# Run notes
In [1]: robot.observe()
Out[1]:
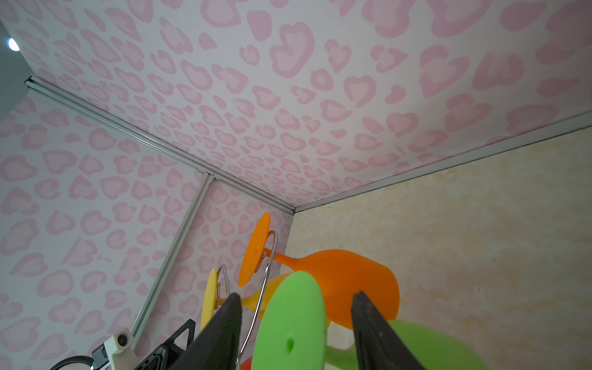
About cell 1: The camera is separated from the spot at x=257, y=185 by 87.8 centimetres.
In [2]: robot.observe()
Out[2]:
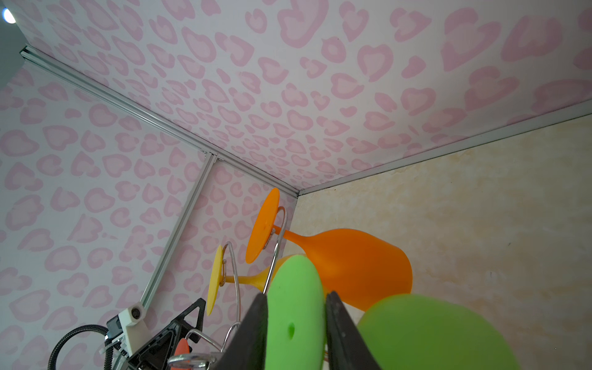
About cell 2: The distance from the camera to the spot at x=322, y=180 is 80.0 centimetres.
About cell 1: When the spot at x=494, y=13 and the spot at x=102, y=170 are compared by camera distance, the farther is the spot at x=102, y=170.
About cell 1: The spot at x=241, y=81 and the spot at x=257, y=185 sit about 48.4 centimetres from each other.
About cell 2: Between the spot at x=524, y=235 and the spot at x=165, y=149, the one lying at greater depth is the spot at x=165, y=149.
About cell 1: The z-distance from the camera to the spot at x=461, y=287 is 32.7 centimetres.
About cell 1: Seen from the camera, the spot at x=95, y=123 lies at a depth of 69.2 centimetres.
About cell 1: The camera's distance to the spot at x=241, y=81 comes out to 44.2 centimetres.
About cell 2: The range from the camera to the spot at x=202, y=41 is 42.6 centimetres.
